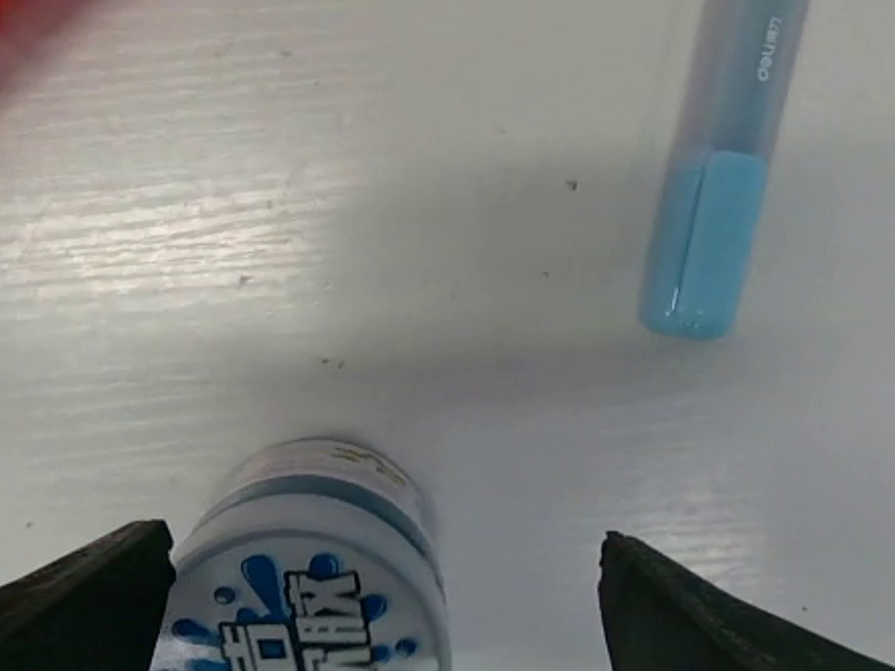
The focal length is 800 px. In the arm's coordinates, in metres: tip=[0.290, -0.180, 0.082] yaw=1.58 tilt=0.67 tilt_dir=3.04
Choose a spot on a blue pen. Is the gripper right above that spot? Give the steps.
Blue pen: pixel (756, 9)
Where the gripper would land: (378, 541)
Offset right in the image ~ 0.090 m
Offset up in the image ~ 0.112 m
Image right, in the arm's axes = (cos(yaw), sin(yaw)) = (cos(1.58), sin(1.58)) = (-0.009, 1.000)
Image up, in the arm's axes = (-sin(yaw), cos(yaw)) = (-1.000, -0.009)
Move = offset right * image right + offset up * image up = 0.090 * (-0.009, 1.000) + 0.112 * (-1.000, -0.009) = (-0.113, 0.089) m
Goal = tip + move = (0.290, -0.180) + (-0.113, 0.089) = (0.177, -0.091) m
Length of the move = sqrt((-0.113)**2 + 0.089**2) = 0.144 m
Lined up (within 0.02 m)? 0.144 >= 0.02, so no
